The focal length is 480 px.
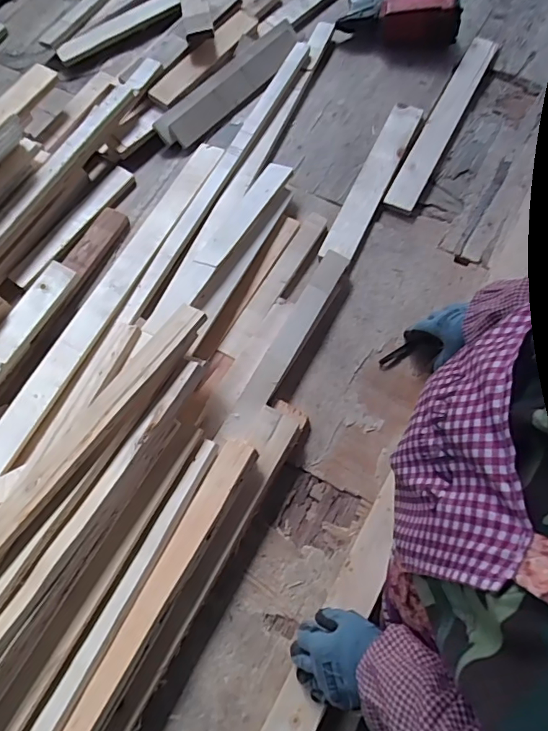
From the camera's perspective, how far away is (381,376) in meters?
0.748

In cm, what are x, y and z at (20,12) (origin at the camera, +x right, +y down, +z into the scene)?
(-56.0, -77.7, 106.6)

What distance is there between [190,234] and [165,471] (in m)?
0.416

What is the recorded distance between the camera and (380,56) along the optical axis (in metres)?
0.997

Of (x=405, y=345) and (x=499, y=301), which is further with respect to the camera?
(x=405, y=345)

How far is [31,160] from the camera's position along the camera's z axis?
0.839m

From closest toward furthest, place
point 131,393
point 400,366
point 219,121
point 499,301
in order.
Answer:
1. point 499,301
2. point 131,393
3. point 400,366
4. point 219,121

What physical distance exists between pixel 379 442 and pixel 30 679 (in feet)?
1.712

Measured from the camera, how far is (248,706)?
0.589 metres

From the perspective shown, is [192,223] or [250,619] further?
[192,223]

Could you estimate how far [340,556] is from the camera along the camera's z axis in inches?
25.64

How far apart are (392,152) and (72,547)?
832mm

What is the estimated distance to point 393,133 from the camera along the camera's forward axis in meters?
0.912

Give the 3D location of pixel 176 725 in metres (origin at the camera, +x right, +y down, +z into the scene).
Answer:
(-0.116, 0.430, 0.578)

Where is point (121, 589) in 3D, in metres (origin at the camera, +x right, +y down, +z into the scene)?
(-0.187, 0.275, 0.593)

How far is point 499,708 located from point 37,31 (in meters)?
1.350

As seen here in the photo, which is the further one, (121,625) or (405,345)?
(405,345)

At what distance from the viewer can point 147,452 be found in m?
0.623

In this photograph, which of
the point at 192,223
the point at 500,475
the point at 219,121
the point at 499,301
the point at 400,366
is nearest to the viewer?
the point at 500,475

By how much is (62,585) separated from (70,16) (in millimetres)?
1156

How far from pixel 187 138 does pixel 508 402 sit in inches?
33.78

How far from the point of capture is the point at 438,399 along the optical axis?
1.110 ft

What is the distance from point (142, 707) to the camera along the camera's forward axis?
1.875 ft
